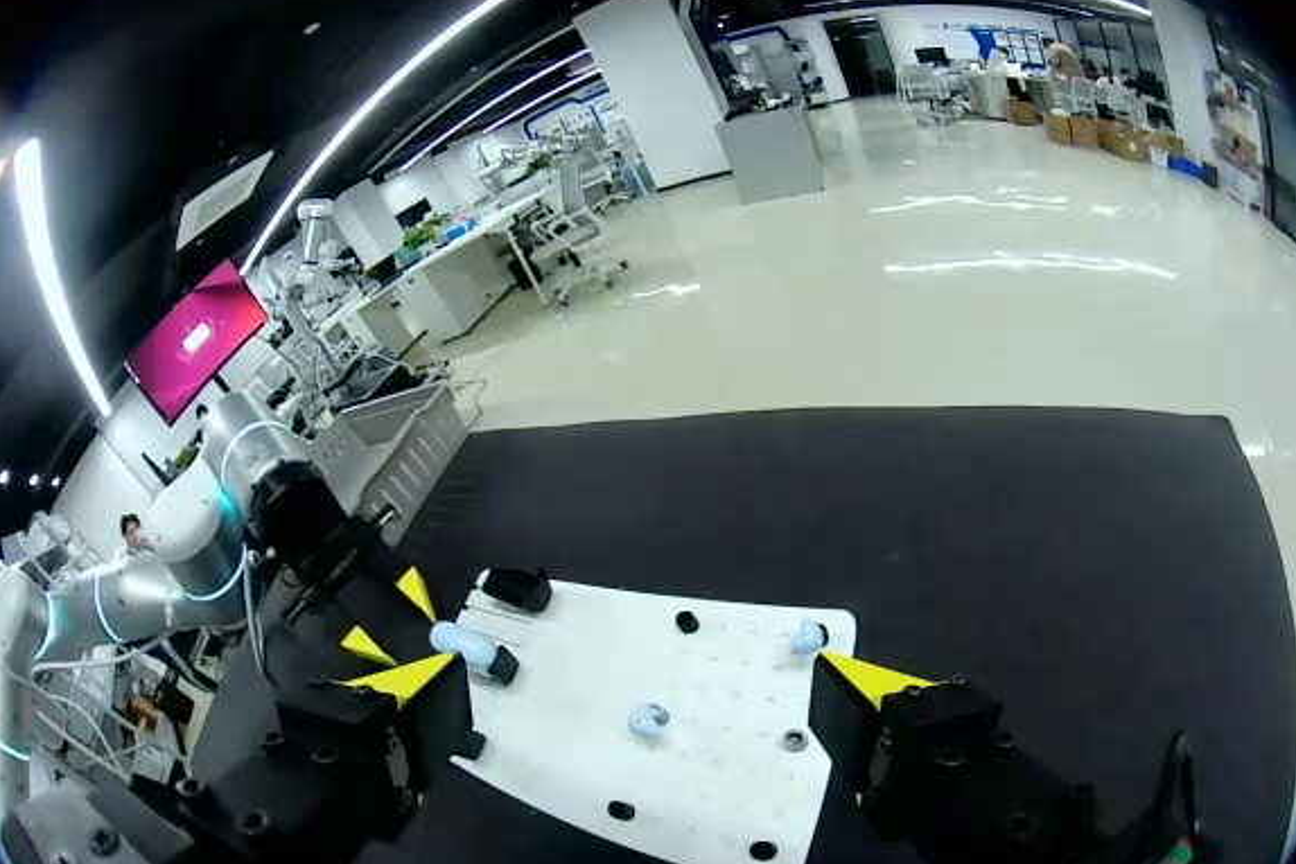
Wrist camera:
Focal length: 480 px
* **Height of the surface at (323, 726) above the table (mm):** 217
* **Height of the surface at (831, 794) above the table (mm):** 0
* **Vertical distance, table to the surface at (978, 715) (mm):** 176
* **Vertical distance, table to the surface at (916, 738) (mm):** 180
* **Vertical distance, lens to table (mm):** 260
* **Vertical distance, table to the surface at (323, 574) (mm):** 107
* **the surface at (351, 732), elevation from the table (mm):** 215
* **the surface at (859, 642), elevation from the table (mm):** 0
